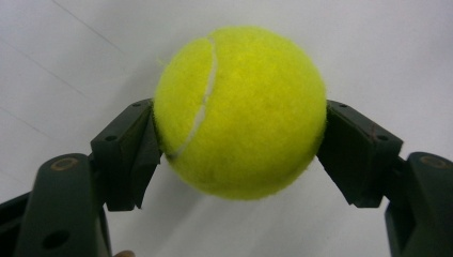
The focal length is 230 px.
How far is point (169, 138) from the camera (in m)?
0.073
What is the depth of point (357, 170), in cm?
7.6
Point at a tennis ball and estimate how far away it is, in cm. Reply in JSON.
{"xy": [239, 95], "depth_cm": 6.4}
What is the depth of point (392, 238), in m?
0.066
